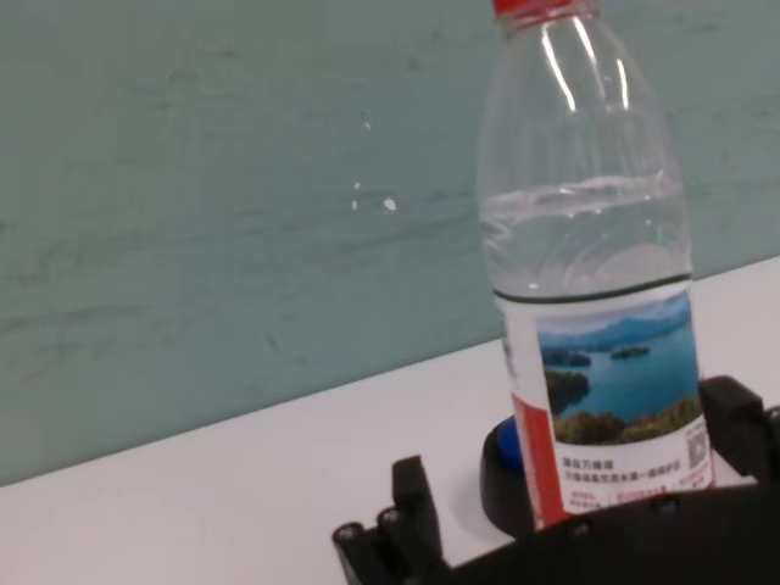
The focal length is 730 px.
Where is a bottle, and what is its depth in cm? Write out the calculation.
Pixel: (592, 280)
Opposite edges: (488, 267), (689, 250)
Apparent size = √((689 - 488)² + (267 - 250)²) = 202 px
True size ≈ 5.9 cm
Distance from the camera = focal length × true size / apparent size = 730 × 5.9 / 202 = 21.3 cm
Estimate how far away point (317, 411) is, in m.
0.505
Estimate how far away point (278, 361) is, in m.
0.524
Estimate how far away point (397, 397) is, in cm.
50.1
